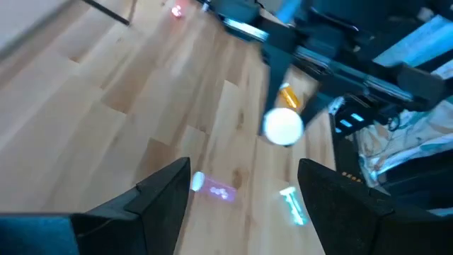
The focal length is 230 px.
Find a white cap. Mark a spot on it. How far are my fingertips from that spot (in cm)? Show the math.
Where the fingertips would meet: pixel (249, 169), depth ≈ 11.0 cm
White cap: pixel (282, 125), depth ≈ 18.2 cm
Forward = object depth − fingertip depth = 18.2 − 11.0 = 7.2 cm
Right of the fingertips ≈ 3.3 cm
Down from the fingertips ≈ -2.3 cm
Distance = √(forward² + right² + down²) = √(7.2² + 3.3² + (-2.3)²) = 8.2 cm
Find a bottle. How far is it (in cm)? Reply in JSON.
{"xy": [291, 96], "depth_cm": 53.9}
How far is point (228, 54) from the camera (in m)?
0.513
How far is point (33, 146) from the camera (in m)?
0.255
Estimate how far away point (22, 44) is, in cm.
29.7
